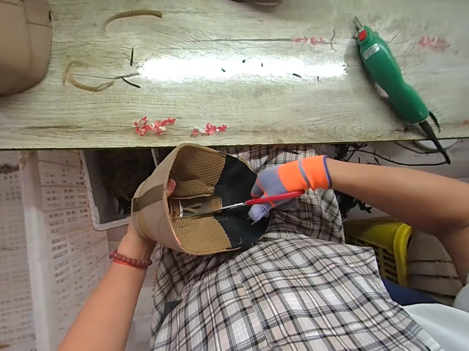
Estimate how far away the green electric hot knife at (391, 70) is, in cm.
41.1
